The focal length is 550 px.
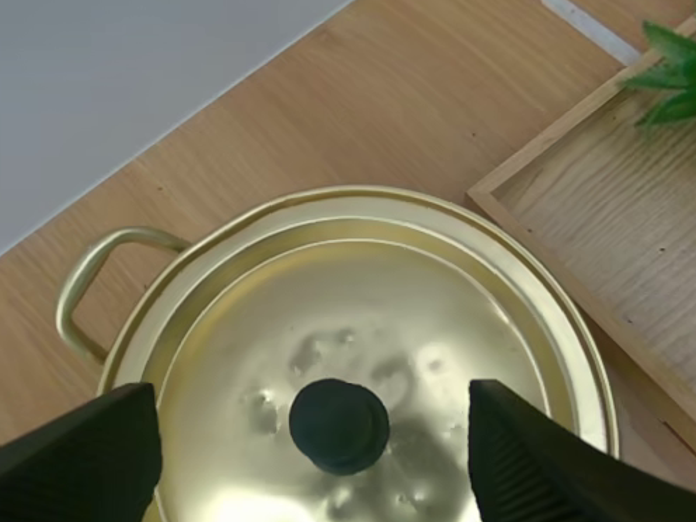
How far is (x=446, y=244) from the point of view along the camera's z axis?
192mm

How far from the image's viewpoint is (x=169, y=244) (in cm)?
20.6

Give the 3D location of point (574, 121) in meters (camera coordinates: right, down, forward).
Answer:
(0.107, -0.066, 0.254)

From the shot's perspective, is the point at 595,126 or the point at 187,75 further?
the point at 187,75

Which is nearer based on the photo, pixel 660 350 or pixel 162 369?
pixel 162 369

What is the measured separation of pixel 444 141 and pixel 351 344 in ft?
0.484

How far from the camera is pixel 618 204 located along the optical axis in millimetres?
253

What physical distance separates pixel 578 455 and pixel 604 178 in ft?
0.700

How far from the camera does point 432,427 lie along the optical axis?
169mm

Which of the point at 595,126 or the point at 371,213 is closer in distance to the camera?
the point at 371,213

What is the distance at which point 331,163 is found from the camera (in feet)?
0.961

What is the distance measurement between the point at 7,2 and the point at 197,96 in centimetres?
10.6

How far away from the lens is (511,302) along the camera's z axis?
18.4 centimetres

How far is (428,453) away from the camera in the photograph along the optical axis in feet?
0.545

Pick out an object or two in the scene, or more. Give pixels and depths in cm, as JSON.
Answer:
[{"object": "lid", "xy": [375, 315], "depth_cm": 18.7}]

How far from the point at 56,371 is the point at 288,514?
16.9 cm

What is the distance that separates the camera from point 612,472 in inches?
2.79

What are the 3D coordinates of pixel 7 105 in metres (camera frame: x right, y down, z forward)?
(-0.148, -0.068, 0.243)
